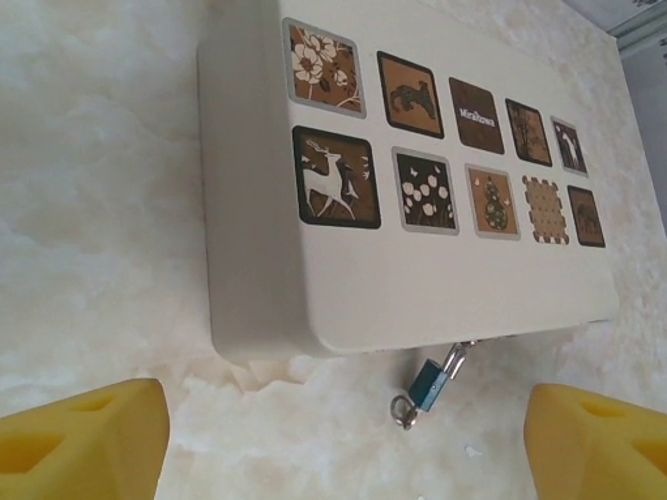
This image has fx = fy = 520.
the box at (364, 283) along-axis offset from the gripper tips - 9.7 centimetres.
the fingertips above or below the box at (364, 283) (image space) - Below.
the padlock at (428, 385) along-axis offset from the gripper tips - 14.9 centimetres.
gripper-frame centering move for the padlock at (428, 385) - 4.6 centimetres right; 13.7 centimetres down.
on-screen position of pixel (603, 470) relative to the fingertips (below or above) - Below.
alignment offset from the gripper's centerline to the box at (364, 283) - 0.7 centimetres right; 3.6 centimetres down.
